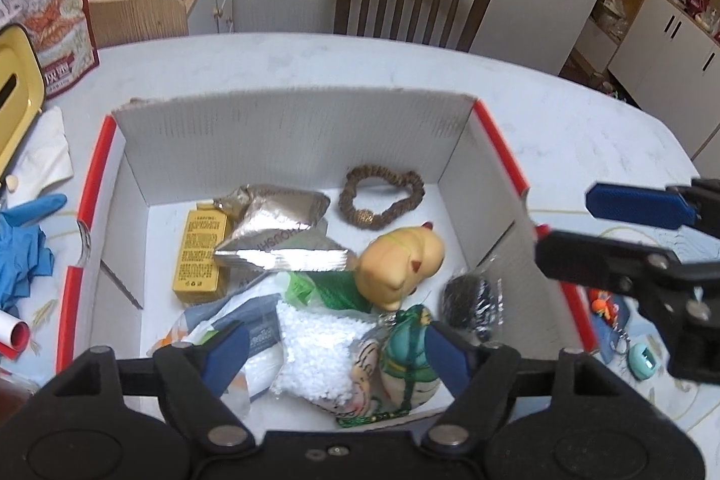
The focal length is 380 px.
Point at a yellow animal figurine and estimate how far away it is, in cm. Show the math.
Pixel: (410, 254)
Opposite edges: (376, 238), (419, 282)
Size in the image = √((419 - 376)² + (282 - 238)²) = 62 px
True size ≈ 4.3 cm
Distance from the camera = focal length · true size / size in the image = 380 · 4.3 / 62 = 26.4 cm
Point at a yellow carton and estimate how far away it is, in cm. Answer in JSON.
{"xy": [200, 282], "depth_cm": 23.6}
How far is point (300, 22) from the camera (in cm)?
104.8
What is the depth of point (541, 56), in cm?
118.7
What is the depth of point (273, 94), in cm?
24.3
